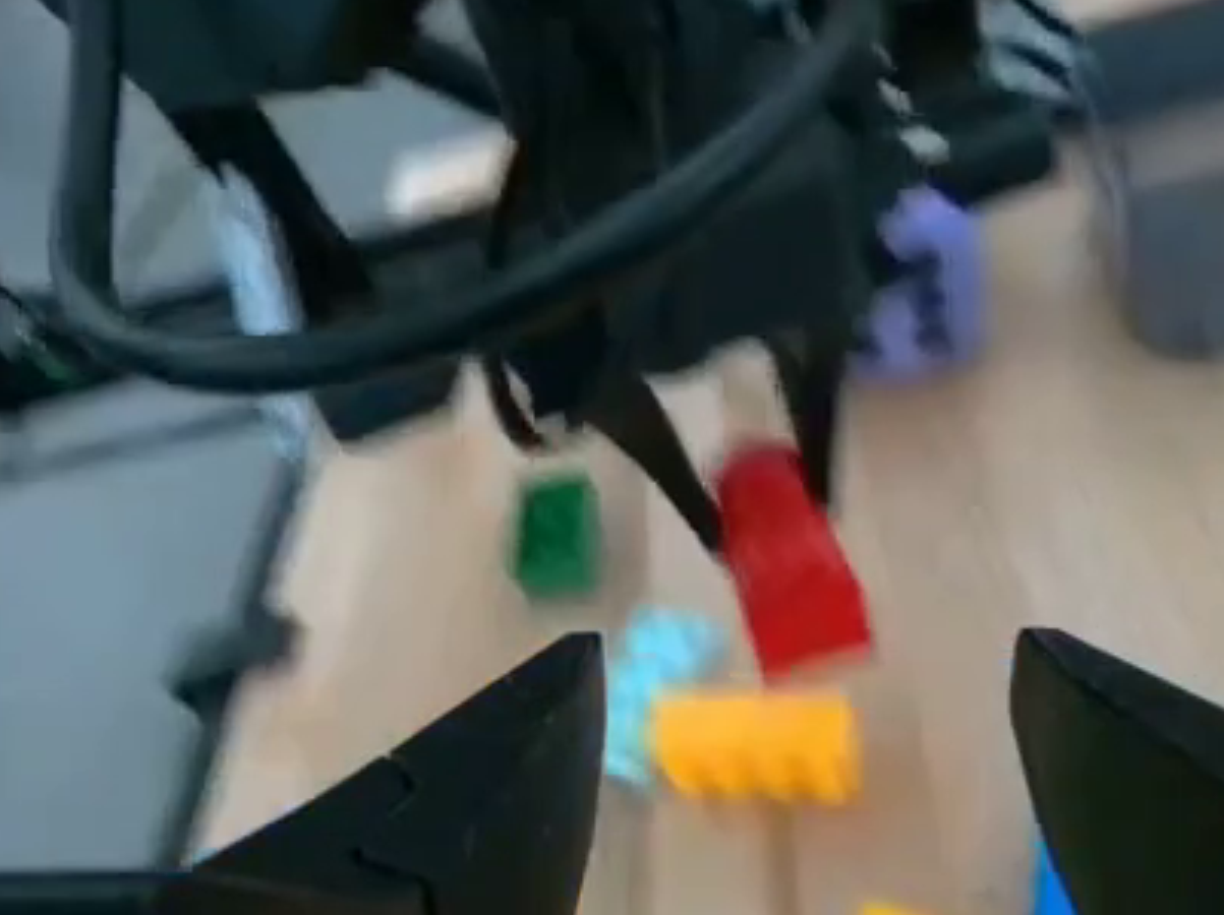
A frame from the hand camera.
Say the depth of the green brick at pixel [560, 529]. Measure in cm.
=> 40.4cm.
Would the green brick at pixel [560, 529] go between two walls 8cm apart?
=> Yes.
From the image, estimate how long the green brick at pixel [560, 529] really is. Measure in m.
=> 0.052m.
